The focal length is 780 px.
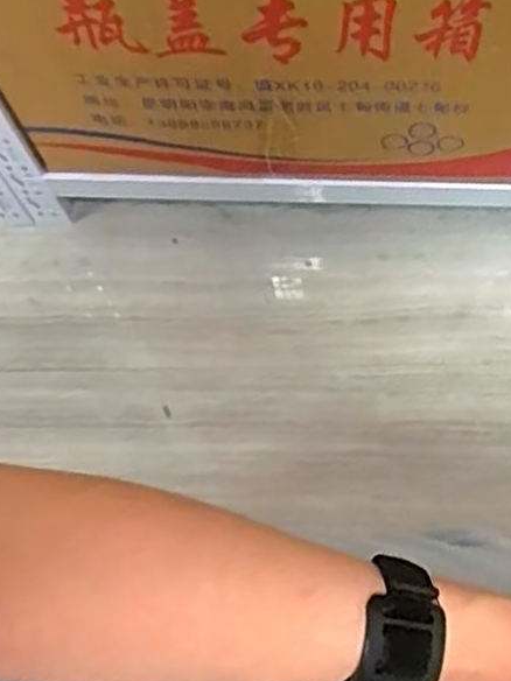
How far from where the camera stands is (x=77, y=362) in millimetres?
1068

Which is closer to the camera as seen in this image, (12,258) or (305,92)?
(305,92)

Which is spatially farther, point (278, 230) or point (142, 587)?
point (278, 230)

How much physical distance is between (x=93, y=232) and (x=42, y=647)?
881 mm

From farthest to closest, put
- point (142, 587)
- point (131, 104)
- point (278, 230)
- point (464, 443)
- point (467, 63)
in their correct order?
point (278, 230), point (464, 443), point (131, 104), point (467, 63), point (142, 587)

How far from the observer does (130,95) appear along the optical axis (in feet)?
2.660

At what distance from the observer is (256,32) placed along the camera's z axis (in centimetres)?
69.2

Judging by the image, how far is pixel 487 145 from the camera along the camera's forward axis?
85.3 cm

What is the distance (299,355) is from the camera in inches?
40.41

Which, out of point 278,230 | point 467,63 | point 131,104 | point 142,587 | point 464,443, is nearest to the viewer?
point 142,587

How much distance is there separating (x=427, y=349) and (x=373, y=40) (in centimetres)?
45.9

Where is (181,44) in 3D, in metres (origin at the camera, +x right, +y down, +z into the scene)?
(-0.071, -0.278, 0.720)

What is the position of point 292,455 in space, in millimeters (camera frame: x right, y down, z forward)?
(48, 142, 1013)

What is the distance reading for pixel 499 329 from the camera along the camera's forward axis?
3.390 feet

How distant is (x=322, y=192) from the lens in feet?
3.262

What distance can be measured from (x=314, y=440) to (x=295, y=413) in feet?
0.134

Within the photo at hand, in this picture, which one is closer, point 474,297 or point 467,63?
point 467,63

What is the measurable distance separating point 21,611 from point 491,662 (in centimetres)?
19.3

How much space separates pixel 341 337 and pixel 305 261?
122mm

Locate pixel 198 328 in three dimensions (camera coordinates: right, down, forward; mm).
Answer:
(-74, -18, 1061)

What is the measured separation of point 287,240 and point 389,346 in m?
0.206

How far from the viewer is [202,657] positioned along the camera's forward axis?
12.95 inches

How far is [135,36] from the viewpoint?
716 millimetres
